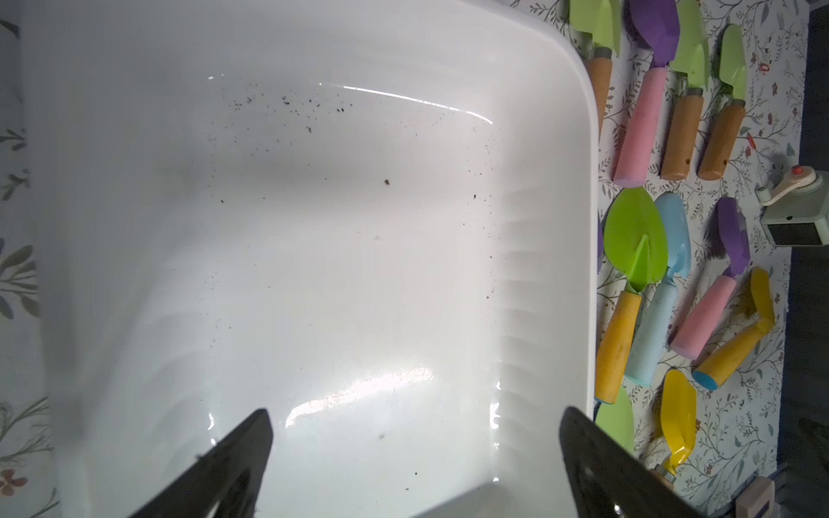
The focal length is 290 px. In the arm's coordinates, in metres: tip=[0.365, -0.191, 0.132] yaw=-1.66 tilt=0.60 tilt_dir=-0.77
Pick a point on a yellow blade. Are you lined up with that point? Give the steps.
Yellow blade: at (678, 418)
Spot straight below the gripper: (351, 338)
Gap right in the image: about 0.363 m
Gap up in the image: about -0.122 m
Image right, in the arm's axes = (cos(yaw), sin(yaw)) = (cos(-1.66), sin(-1.66)) = (-0.089, -0.996)
Image up, in the arm's axes = (-sin(yaw), cos(yaw)) = (0.996, -0.089)
Move = gap right * image right + gap up * image up = 0.363 * (-0.089, -0.996) + (-0.122) * (0.996, -0.089) = (-0.154, -0.351) m
Goal = tip + move = (0.365, -0.191) + (-0.154, -0.351) = (0.211, -0.542) m
Distance to move = sqrt((-0.154)^2 + (-0.351)^2) = 0.383 m
Lined up (within 0.02 m)? 0.383 >= 0.02, so no
